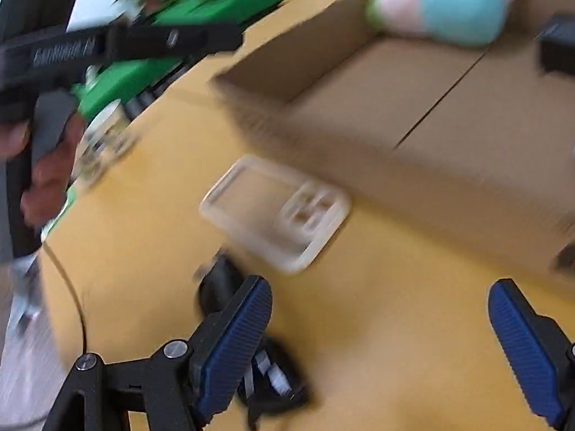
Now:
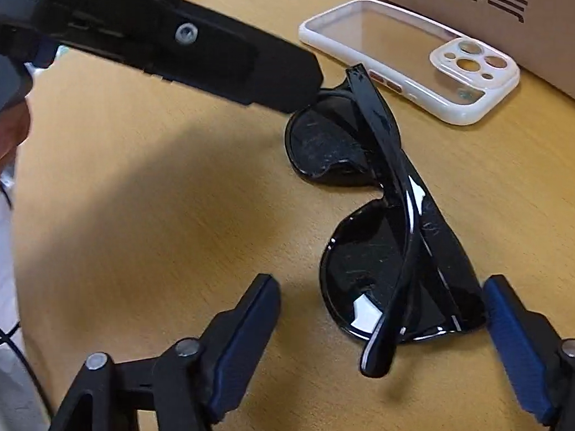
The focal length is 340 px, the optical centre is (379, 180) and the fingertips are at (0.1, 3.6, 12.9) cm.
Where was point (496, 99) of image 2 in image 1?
[321, 244]
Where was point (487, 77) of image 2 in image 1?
[315, 225]
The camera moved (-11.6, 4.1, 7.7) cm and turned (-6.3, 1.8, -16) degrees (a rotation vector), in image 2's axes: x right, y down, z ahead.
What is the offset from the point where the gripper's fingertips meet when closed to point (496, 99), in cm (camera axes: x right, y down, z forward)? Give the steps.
Same point in image 1: (321, 244)
Lens distortion: small
Corrected for the turn = (321, 244) rotated by (6.3, -1.8, 16) degrees = (301, 187)
Disparity in x = 301 - 496 = -195 px
Pixels from centre = 301 - 379 = -78 px
Depth = (focal length * move right - pixels from centre * move ahead) / disparity = (340 * (-11.6) - (-78) * 7.7) / (-195) = (-3944 - (-600.6)) / (-195) = -3343.4 / (-195) = 17.1 cm
Right of the camera ≈ 6.3 cm
Down from the camera ≈ -4.3 cm
Offset = (right, down, depth) - fingertips = (6.3, -4.3, 17.1) - (0.1, 3.6, 12.9) = (6.2, -7.9, 4.2) cm
Is that point where the fingertips would close? no
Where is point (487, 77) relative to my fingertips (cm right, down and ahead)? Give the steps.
Same point in image 1: (315, 225)
Lens distortion: small
Corrected for the turn = (315, 225) rotated by (6.3, -1.8, 16) degrees = (300, 167)
Disparity in x = 300 - 487 = -187 px
Pixels from centre = 300 - 379 = -79 px
Depth = (focal length * move right - pixels from centre * move ahead) / disparity = (340 * (-11.6) - (-79) * 7.7) / (-187) = (-3944 - (-608.3)) / (-187) = -3335.7 / (-187) = 17.8 cm
Right of the camera ≈ 6.1 cm
Down from the camera ≈ -5.8 cm
Offset = (right, down, depth) - fingertips = (6.1, -5.8, 17.8) - (0.1, 3.6, 12.9) = (6.0, -9.4, 4.9) cm
Is that point where the fingertips would close? no
